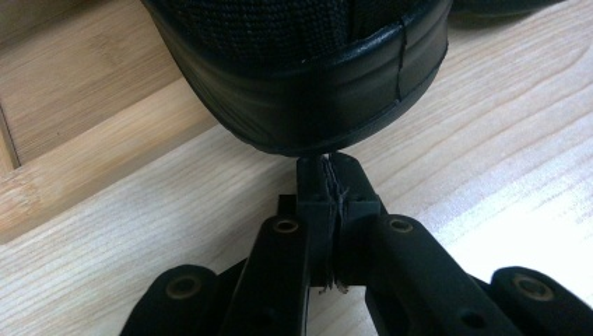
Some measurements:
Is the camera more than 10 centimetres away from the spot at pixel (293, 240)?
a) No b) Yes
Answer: a
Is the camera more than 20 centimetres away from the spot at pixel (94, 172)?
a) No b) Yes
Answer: a
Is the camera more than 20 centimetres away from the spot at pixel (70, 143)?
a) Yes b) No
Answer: b
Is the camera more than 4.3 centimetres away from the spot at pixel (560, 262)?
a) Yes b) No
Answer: a
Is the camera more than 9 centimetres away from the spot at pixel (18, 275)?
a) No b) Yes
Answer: b
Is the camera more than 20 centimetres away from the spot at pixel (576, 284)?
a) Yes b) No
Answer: b
